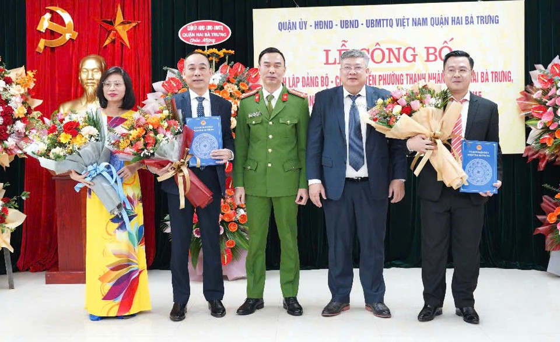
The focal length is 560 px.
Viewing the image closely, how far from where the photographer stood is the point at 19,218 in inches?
180

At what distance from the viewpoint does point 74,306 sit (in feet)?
12.7

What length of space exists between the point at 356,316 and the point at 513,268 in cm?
224

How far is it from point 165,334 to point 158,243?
2.01 meters

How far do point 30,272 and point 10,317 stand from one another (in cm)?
151

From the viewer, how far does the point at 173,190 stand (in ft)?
11.1

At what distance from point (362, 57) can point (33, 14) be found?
3258 mm

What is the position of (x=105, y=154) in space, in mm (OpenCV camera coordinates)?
(-1067, -100, 3412)

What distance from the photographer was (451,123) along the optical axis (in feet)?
10.3

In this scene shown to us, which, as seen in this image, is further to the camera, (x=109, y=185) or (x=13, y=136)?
(x=13, y=136)

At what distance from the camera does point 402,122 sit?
3094 mm

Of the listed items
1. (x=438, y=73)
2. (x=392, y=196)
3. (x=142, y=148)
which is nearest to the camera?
(x=142, y=148)

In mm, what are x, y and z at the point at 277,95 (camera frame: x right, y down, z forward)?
(-17, -478, 3520)

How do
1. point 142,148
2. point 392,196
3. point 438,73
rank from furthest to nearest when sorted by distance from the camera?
point 438,73 > point 392,196 > point 142,148

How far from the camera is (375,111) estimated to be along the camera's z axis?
127 inches

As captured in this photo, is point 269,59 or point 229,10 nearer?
point 269,59

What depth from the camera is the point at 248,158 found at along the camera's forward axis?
3.53m

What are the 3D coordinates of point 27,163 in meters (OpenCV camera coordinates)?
(-2.28, -0.07, 5.05)

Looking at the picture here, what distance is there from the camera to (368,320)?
3398 millimetres

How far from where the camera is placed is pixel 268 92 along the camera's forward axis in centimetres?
353

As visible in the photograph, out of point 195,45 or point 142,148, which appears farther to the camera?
point 195,45

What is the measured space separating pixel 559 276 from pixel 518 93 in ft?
5.23

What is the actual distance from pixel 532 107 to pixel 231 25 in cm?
268
